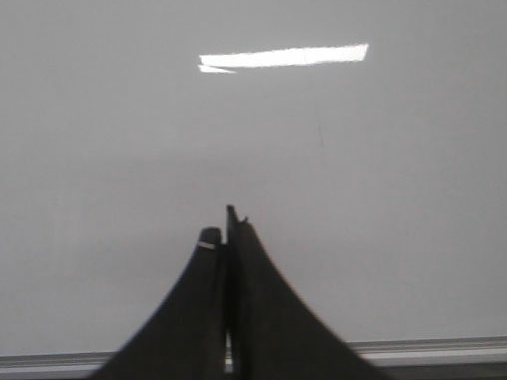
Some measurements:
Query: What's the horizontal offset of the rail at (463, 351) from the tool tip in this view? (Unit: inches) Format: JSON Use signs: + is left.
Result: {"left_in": -7.1}
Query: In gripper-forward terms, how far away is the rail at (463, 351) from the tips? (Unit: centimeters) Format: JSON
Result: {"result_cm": 19.5}
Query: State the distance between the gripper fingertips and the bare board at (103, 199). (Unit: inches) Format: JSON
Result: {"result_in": 10.4}
